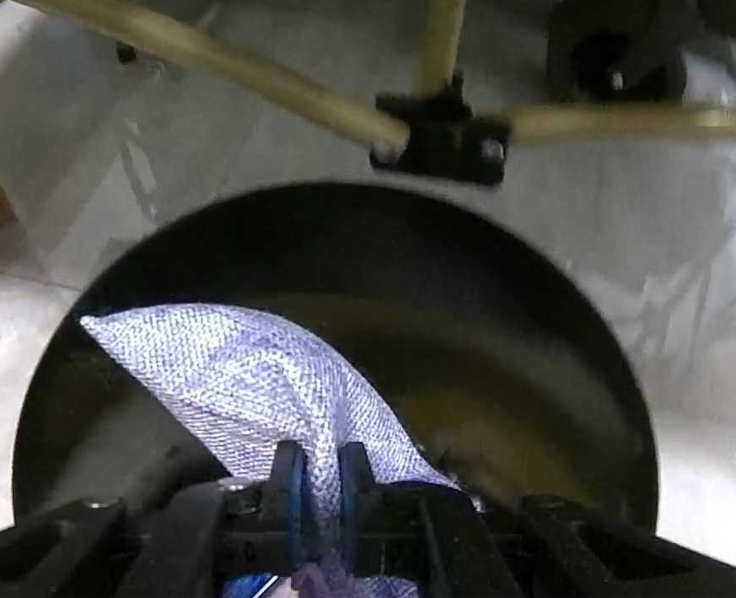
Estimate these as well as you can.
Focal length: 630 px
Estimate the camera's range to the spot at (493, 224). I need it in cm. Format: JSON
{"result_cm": 24.6}
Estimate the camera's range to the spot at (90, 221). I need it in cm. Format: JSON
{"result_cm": 59.7}
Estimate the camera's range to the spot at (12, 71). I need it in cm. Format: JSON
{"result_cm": 73.8}
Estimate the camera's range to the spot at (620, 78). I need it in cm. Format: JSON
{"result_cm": 64.4}
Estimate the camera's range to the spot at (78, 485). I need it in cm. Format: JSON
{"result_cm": 21.5}
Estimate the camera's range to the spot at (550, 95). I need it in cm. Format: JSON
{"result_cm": 73.9}
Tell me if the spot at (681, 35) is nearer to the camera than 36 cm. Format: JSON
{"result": false}
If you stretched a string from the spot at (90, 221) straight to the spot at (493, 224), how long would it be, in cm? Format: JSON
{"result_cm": 48.7}
